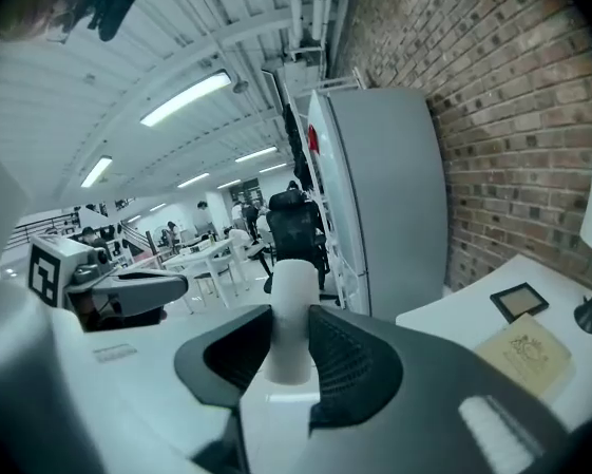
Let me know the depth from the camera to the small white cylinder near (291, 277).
4.5 in
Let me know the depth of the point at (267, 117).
100.2 in
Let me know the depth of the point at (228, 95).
69.7 in
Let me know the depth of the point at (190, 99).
46.5 in
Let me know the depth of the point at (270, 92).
67.0 in
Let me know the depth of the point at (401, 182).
23.3 in
